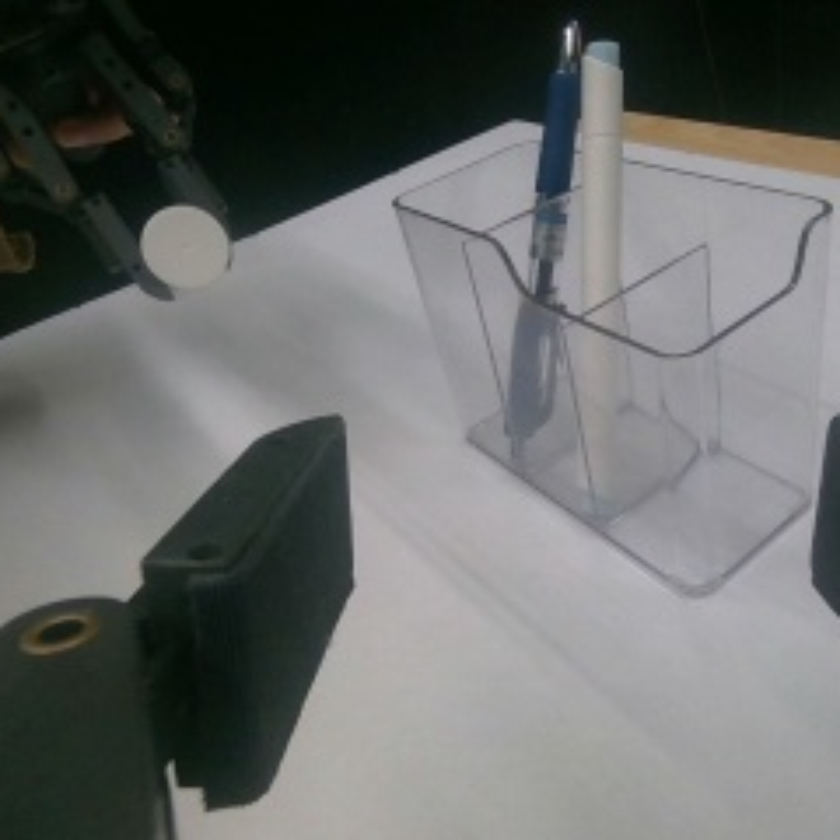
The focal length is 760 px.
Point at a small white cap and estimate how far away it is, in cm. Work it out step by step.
Position in the image: (187, 243)
Opposite edges: (166, 208), (205, 286)
Apparent size = √((205 − 166)² + (286 − 208)²) = 87 px
True size ≈ 3.0 cm
Distance from the camera = focal length × true size ÷ apparent size = 760 × 3.0 ÷ 87 = 26.2 cm
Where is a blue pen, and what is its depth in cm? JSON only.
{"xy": [533, 358], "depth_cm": 22.6}
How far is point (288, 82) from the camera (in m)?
0.755
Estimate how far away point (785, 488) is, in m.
0.232
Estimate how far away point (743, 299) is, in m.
0.226
